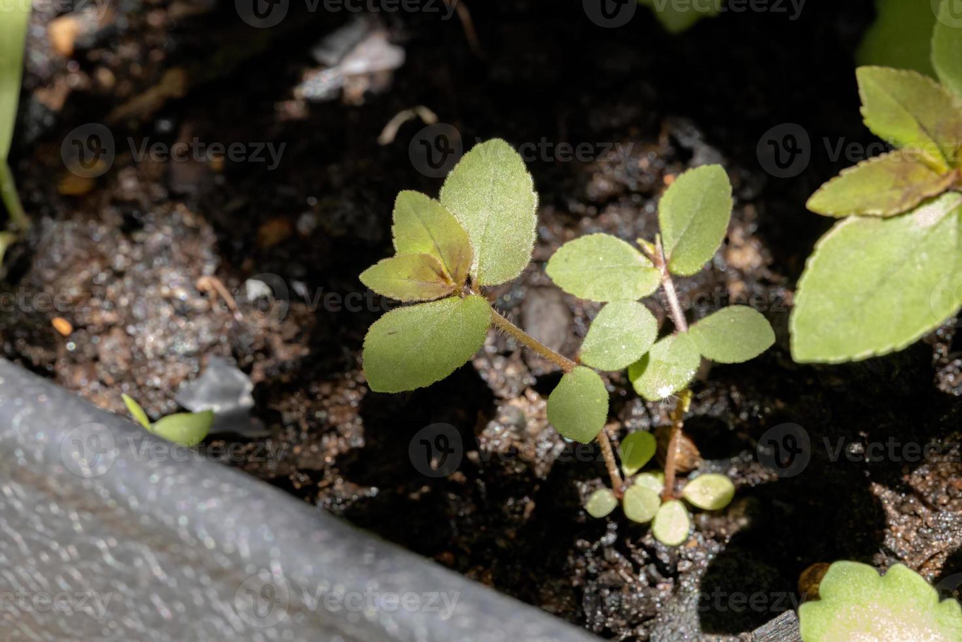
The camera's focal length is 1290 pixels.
**Give me the depth of the spot at pixel (129, 498). Measure in cm. Reply in plain English.**
It's 17.5 cm away.

**Give me the depth of the plant stem seen at (531, 342). Measure in cm. Reply in plain English.**
It's 17.4 cm away.

**Give me the depth of the green leaf seen at (879, 188). Measure in cm. Reply in plain English.**
It's 15.7 cm away.

**Give me the depth of the spot at pixel (925, 383). Measure in cm. Reply in plain English.**
It's 20.0 cm away.

**Give me the depth of the spot at pixel (936, 141). Measure in cm. Reply in plain English.**
It's 15.8 cm away.

**Give me the depth of the spot at pixel (487, 190). Measure in cm. Reply in plain English.**
It's 16.9 cm away.

